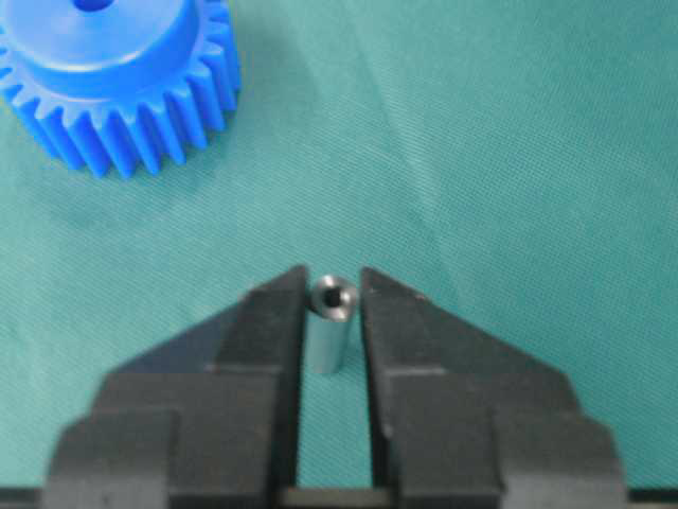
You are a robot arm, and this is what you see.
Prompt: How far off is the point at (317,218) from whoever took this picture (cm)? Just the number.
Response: 22.9

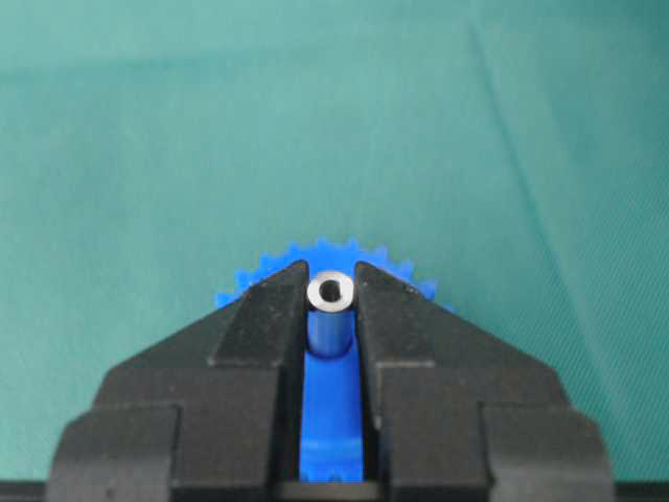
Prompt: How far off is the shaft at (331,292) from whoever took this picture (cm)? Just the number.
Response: 14.8

